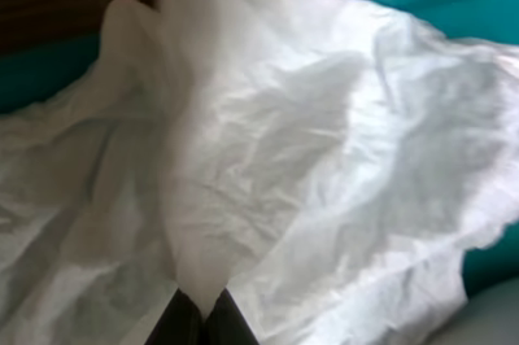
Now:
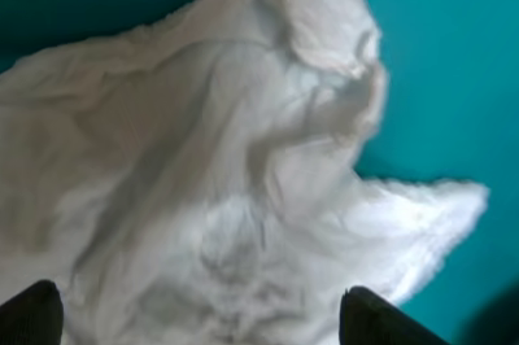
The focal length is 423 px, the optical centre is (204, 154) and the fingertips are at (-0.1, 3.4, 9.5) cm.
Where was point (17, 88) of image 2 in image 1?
out of view
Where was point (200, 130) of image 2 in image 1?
[96, 201]
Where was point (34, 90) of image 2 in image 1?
out of view
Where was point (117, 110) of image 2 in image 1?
[17, 184]
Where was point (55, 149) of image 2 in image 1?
out of view
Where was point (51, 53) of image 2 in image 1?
out of view
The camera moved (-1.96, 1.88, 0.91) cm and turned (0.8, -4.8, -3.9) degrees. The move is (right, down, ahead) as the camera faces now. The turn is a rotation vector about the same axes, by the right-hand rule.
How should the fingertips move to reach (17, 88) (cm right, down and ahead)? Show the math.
Match in image 1: out of view, so can't triangulate
Depth ≈ 11.0 cm
Right of the camera = (x − centre x) × depth ÷ focal length = (17 − 204) × 11.0 ÷ 423 = -4.9 cm
Down from the camera = (y − centre y) × depth ÷ focal length = (88 − 154) × 11.0 ÷ 423 = -1.7 cm
From the fingertips = (right, down, depth) − fingertips = (-4.9, -1.7, 11.0) − (-0.1, 3.4, 9.5) = (-4.8, -5.1, 1.5) cm
Would closing now pinch that exact spot? no
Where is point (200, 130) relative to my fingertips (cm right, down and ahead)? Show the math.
Match in image 1: (96, 201)
Lens distortion: small
Corrected for the turn = (96, 201) rotated by (-0.8, 4.8, 3.9) degrees = (130, 200)
Parallax in x = 130 − 200 = -70 px
Pixels from centre = 130 − 204 = -74 px
Depth = (focal length × move right − pixels from centre × move ahead) ÷ parallax = (423 × (-1.96) − (-74) × 0.91) ÷ (-70) = (-829.08 − (-67.34)) ÷ (-70) = -761.74 ÷ (-70) = 10.9 cm
Right of the camera = (x − centre x) × depth ÷ focal length = (200 − 204) × 10.9 ÷ 423 = -0.1 cm
Down from the camera = (y − centre y) × depth ÷ focal length = (130 − 154) × 10.9 ÷ 423 = -0.6 cm
From the fingertips = (right, down, depth) − fingertips = (-0.1, -0.6, 10.9) − (-0.1, 3.4, 9.5) = (0.0, -4.0, 1.4) cm
Would closing now pinch that exact spot? no
